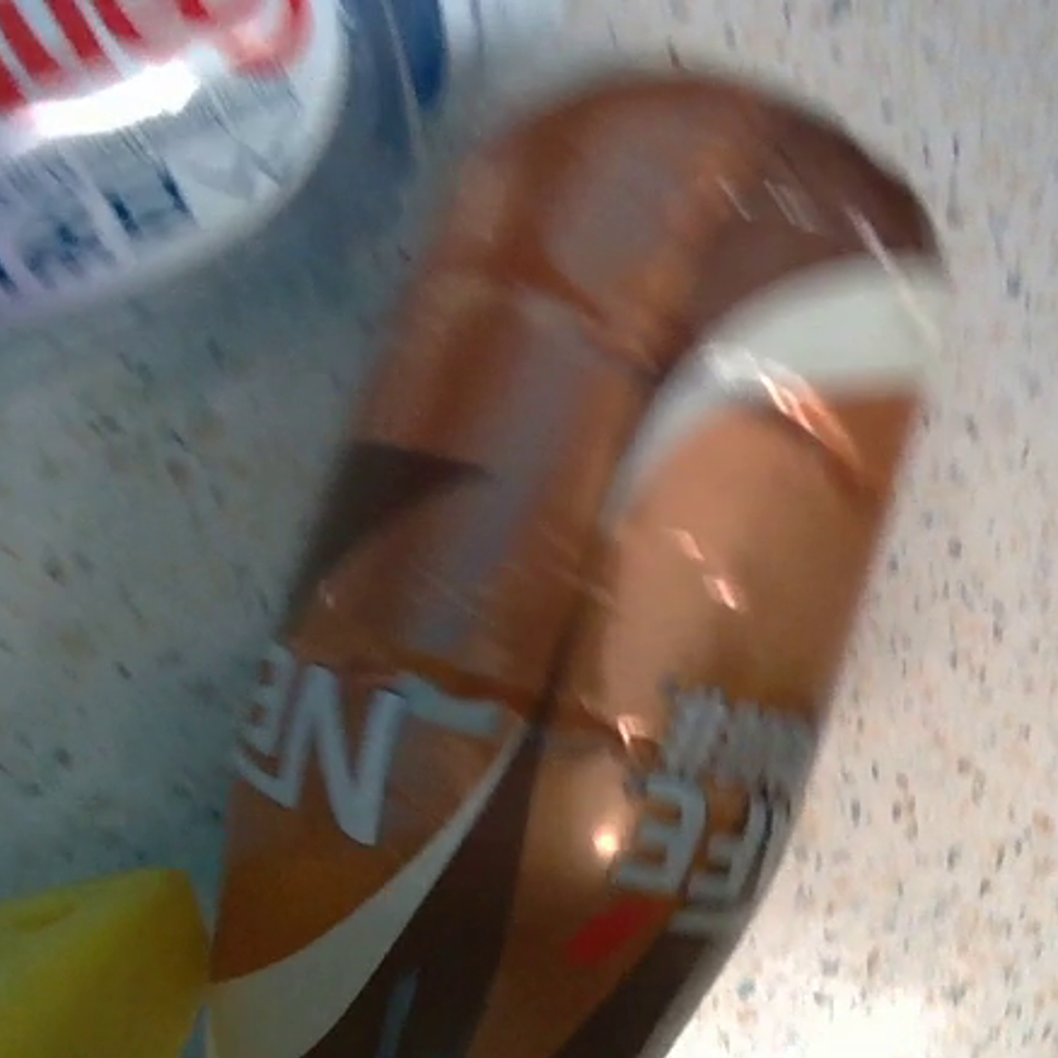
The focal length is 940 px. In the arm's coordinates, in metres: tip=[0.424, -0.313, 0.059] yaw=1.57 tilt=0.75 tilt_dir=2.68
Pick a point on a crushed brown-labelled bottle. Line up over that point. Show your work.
Crushed brown-labelled bottle: at (585, 655)
Spot straight below the gripper: (667, 923)
Error right in the picture ≈ -0.015 m
Error up in the picture ≈ 0.024 m
Picture right, in the arm's axes = (cos(yaw), sin(yaw)) = (cos(1.57), sin(1.57)) = (0.001, 1.000)
Picture up, in the arm's axes = (-sin(yaw), cos(yaw)) = (-1.000, 0.001)
Move = error right · picture right + error up · picture up = -0.015 · (0.001, 1.000) + 0.024 · (-1.000, 0.001) = (-0.024, -0.015) m
Goal = tip + move = (0.424, -0.313) + (-0.024, -0.015) = (0.400, -0.328) m
Distance to move = √((-0.024)² + (-0.015)²) = 0.028 m
Already lined up (within 0.02 m)? 0.028 ≥ 0.02, so no
